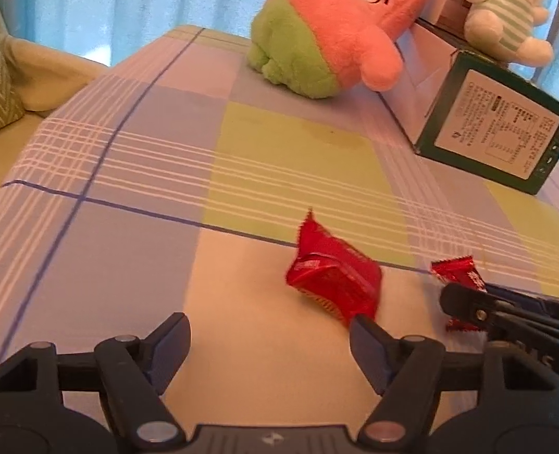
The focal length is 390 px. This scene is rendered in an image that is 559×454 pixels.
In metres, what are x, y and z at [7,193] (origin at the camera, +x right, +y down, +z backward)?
(-0.170, -0.021, -0.201)

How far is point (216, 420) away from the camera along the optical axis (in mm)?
150

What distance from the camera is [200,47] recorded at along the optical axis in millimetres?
467

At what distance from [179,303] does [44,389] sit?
121 mm

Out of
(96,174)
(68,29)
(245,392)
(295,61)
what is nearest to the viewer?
(245,392)

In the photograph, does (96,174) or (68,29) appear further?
(68,29)

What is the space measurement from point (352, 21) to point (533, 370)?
0.388 m

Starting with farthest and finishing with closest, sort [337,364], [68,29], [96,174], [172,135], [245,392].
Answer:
[68,29]
[172,135]
[96,174]
[337,364]
[245,392]

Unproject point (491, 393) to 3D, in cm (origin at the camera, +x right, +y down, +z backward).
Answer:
(4.4, 3.4, -6.7)

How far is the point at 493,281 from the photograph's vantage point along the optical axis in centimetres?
27.4

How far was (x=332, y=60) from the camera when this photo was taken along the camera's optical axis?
37.8cm

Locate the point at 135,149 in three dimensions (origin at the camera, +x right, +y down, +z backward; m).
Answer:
(-0.104, -0.056, -0.264)

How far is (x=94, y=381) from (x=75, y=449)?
3.6 centimetres

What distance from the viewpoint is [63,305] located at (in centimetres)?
16.5

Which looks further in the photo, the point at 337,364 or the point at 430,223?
the point at 430,223

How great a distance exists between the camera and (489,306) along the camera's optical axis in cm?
18.5

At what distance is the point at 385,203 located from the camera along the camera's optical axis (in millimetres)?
306

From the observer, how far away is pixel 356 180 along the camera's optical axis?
317 millimetres

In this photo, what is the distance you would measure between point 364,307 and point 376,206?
12.4cm

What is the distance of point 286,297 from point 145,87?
0.251 meters

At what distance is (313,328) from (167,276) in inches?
3.18

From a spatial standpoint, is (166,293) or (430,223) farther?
(430,223)

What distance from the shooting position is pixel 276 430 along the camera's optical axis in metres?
0.060
